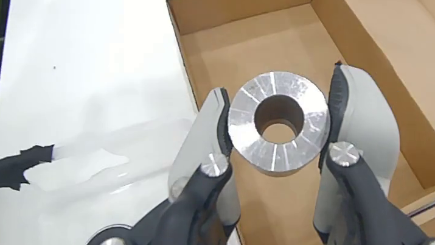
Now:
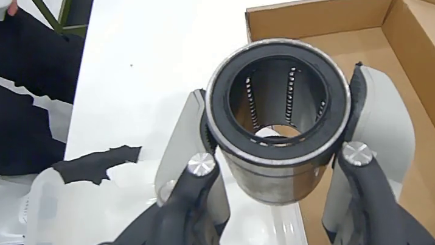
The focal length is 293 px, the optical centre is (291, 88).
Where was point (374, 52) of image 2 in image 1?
[305, 29]
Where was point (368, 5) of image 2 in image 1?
out of view
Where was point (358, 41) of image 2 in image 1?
[288, 19]
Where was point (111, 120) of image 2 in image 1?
[37, 126]
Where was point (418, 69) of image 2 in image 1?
[345, 40]
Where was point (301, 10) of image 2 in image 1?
out of view
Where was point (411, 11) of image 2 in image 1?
out of view
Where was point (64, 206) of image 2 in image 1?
out of view
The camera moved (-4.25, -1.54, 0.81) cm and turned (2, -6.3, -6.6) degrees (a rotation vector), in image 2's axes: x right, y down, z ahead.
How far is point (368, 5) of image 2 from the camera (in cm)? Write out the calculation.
Match in image 1: out of view, so can't triangulate
Depth: about 39.6 cm
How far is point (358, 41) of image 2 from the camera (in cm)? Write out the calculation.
Match in image 1: (288, 19)
Lens distortion: small
With the camera's turn undone = (288, 19) rotated by (-2, 6.3, 6.6) degrees = (328, 31)
Shift in x = 328 - 358 = -30 px
Pixels from centre = 328 - 291 = 37 px
Depth = (focal length * move right - pixels from centre * move ahead) / shift = (293 * (-4.25) - 37 * 0.81) / (-30) = (-1245.25 - 29.97) / (-30) = -1275.22 / (-30) = 42.5 cm
